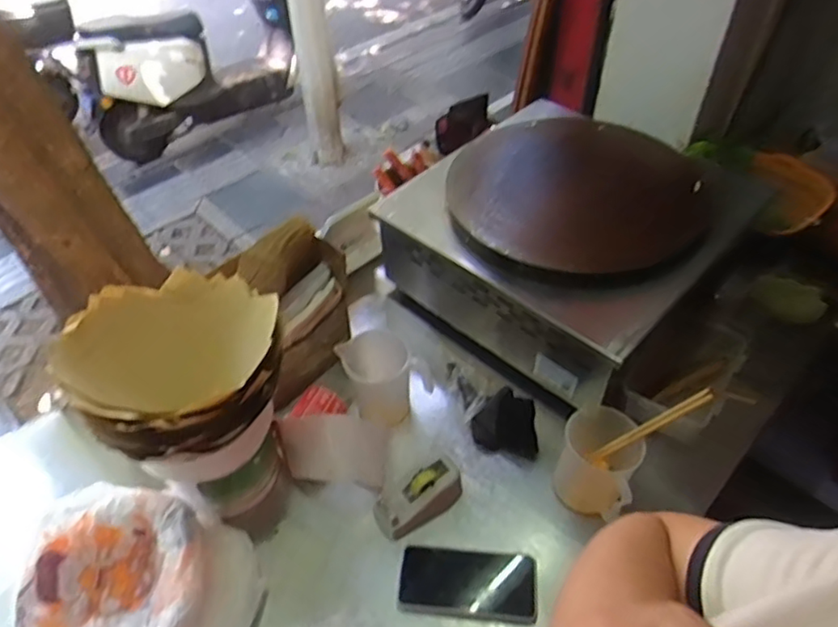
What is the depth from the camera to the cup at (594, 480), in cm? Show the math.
Edges: (614, 408), (584, 515)
Real size across the line of sight ~ 14.8 cm
Size in pixels = sqrt((614 - 584)**2 + (515 - 408)**2) = 111 px
Focal length ~ 600 px
Distance = focal length * real size / size in pixels = 600 * 14.8 / 111 = 80.0 cm
